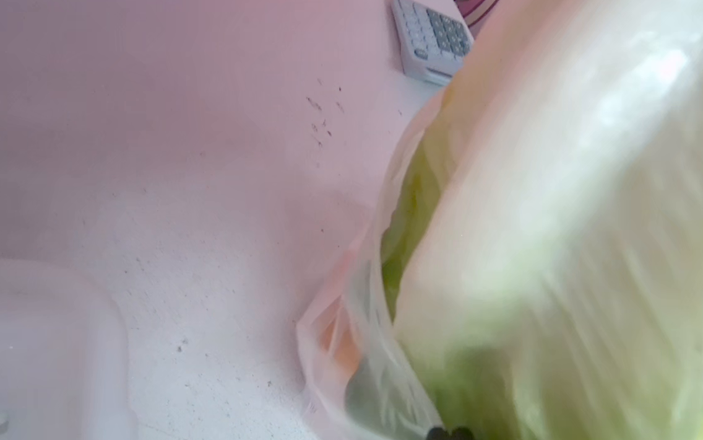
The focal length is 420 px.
Looking through the camera, pixel column 292, row 60 is about 0.44m away.
The straight-line distance between pixel column 63, row 150 and the calculator at column 431, row 36 is 0.38m.
The camera is separated from the calculator at column 431, row 36 by 0.51m.
Seen from the camera, pixel column 213, row 338 lies at a depth of 0.32m.
Measured from the camera, pixel column 63, row 150 is 0.33m away.
From the lens, pixel column 64, row 7 is about 0.37m away.
The camera's distance to pixel column 453, row 59 comes out to 0.51m.
